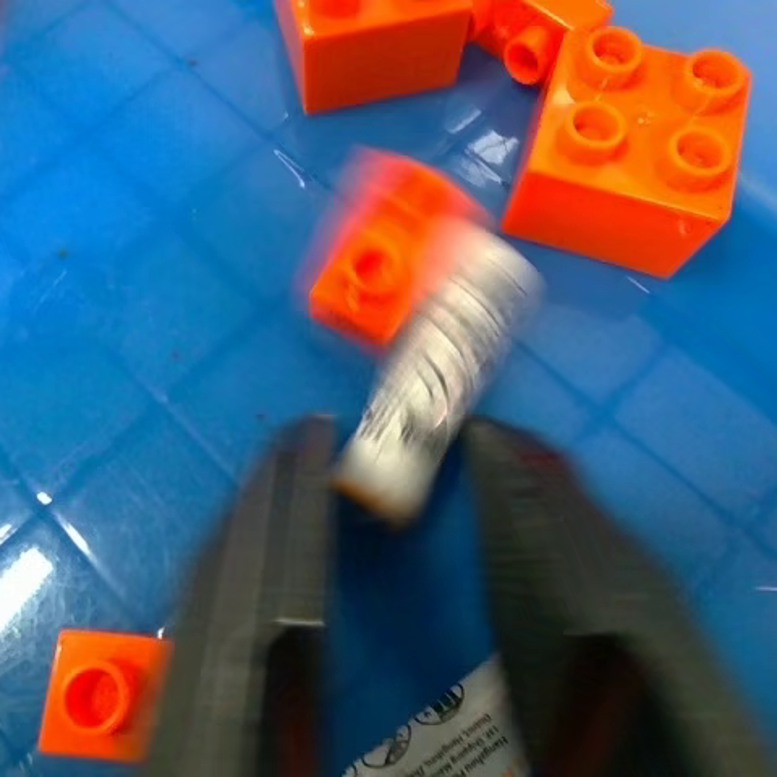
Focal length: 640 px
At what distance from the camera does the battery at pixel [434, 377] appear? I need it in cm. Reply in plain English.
I'd say 10.2 cm.
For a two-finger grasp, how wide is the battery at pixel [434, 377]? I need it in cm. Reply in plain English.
My estimate is 1.7 cm.
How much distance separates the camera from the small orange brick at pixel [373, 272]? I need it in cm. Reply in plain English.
11.0 cm, roughly.
